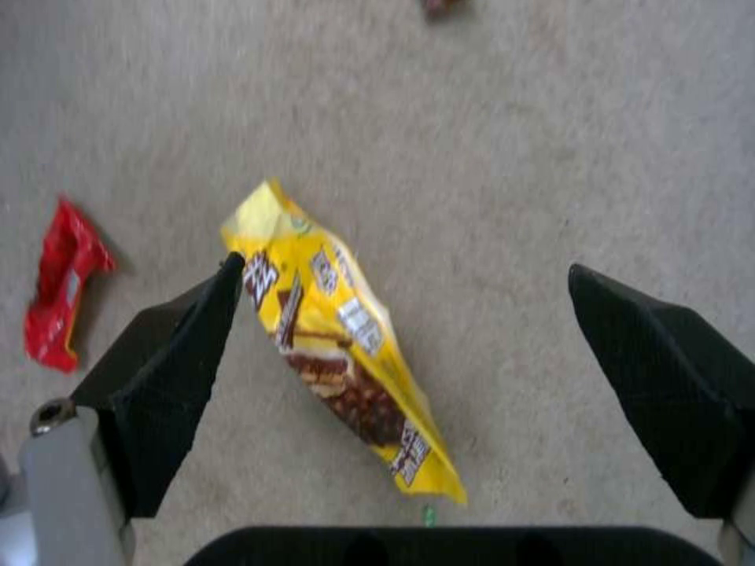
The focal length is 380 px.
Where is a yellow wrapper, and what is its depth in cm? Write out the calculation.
Position in the image: (338, 346)
Edge pixels: (302, 379), (392, 325)
Apparent size = sqrt((392 - 302)**2 + (379 - 325)**2) = 105 px
Actual size ~ 6.3 cm
Depth = focal length * actual size / apparent size = 380 * 6.3 / 105 = 22.8 cm
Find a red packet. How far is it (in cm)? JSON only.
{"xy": [64, 283], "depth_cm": 20.2}
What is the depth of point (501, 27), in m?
0.296
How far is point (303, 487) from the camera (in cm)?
22.8
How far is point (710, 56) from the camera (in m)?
0.360
